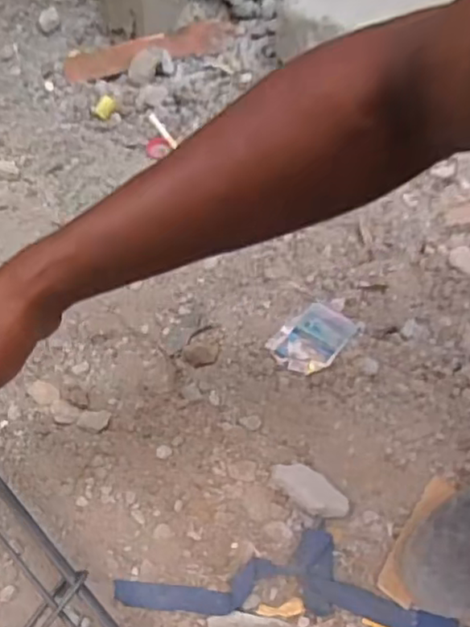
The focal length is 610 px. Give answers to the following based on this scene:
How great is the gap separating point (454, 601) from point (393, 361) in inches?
10.07

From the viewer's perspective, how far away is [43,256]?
36.6 cm

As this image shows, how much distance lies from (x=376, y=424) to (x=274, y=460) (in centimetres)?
10.6

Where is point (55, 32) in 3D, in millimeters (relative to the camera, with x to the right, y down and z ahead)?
(-272, -389, 1009)

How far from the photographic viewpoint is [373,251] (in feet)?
2.427

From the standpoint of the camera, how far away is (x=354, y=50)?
0.368 meters

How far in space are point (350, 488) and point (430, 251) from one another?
287 mm

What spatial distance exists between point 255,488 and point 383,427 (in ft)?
0.458

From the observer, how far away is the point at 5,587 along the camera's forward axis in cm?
48.1

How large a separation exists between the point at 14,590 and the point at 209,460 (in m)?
0.220

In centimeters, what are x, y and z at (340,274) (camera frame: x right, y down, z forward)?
(10.8, -3.0, 72.2)

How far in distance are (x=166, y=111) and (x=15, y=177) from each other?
8.41 inches

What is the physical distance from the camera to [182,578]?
0.499 metres

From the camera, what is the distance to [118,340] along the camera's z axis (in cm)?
66.9

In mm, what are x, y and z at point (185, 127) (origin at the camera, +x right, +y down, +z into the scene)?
(-72, -222, 885)

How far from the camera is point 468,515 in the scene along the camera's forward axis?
1.699 ft

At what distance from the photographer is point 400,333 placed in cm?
68.0

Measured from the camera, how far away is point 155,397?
0.626 meters
